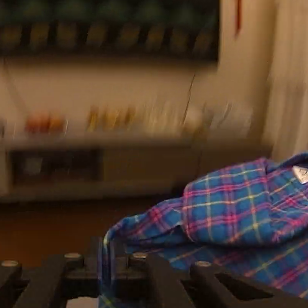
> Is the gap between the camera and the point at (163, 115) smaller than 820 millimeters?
no
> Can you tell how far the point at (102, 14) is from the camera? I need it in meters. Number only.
1.616
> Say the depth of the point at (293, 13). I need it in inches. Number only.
68.8
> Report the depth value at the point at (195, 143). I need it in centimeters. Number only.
187.0
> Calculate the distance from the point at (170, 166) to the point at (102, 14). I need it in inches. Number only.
41.0
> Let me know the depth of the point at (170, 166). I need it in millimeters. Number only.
1799
